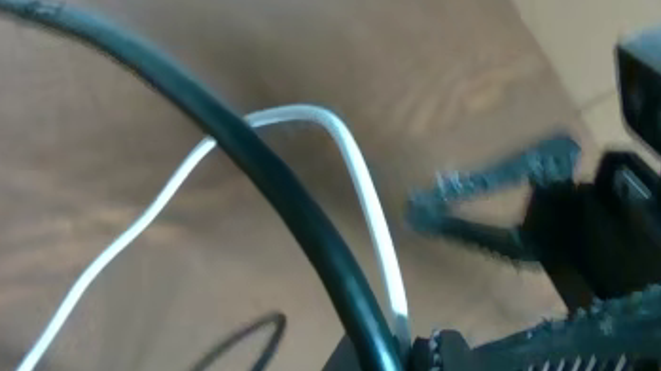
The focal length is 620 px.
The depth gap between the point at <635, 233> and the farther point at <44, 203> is 0.16 m.
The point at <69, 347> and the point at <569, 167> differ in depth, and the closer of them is the point at <569, 167>.
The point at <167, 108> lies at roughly 0.45 m from the camera.
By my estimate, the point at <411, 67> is 0.67 m from the camera.
